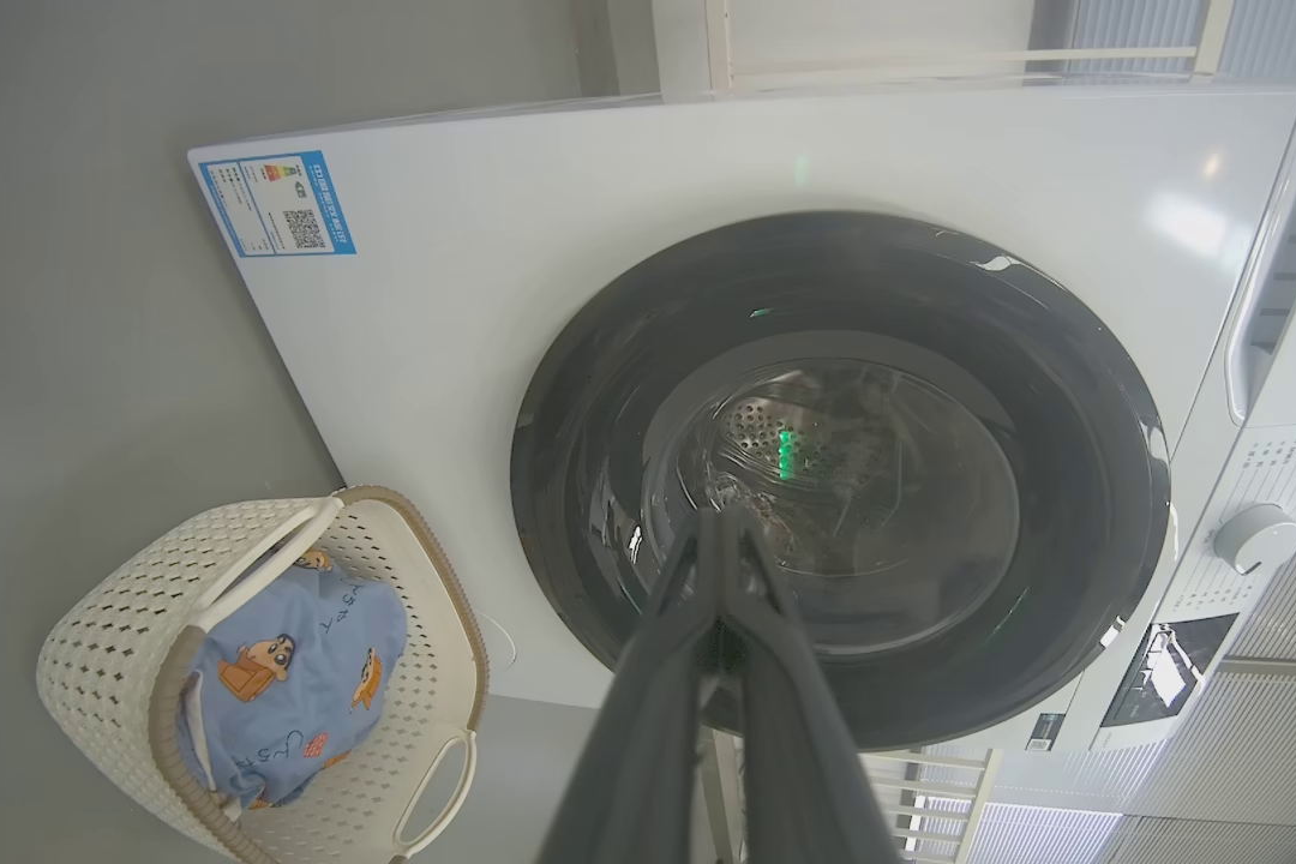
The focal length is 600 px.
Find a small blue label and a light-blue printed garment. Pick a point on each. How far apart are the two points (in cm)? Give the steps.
Small blue label: pixel (269, 190), depth ~ 37.7 cm
Light-blue printed garment: pixel (295, 658), depth ~ 38.5 cm
Gap in the image plane ~ 30.8 cm
Depth gap = 38.5 - 37.7 = 0.8 cm
Straight-line distance = sqrt(gap in the image plane**2 + depth gap**2) = sqrt(30.8**2 + 0.8**2) = 30.8 cm
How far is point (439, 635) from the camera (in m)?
0.524
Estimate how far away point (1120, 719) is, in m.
0.534
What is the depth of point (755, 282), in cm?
34.0
